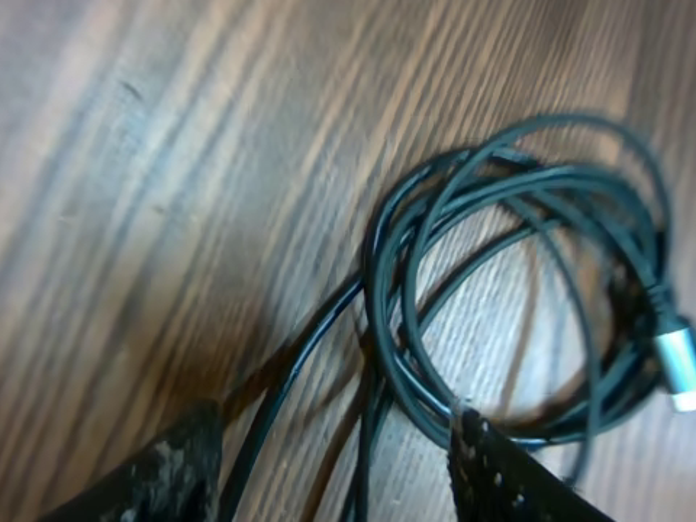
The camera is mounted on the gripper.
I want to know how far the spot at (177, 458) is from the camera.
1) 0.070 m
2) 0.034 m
1)

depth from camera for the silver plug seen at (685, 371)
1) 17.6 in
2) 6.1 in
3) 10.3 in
2)

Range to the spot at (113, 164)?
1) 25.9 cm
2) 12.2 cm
2)

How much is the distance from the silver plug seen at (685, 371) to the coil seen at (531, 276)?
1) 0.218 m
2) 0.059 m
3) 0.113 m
2)

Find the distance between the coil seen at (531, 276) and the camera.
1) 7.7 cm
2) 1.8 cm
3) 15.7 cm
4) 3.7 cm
3)

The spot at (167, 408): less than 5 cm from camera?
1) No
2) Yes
1)

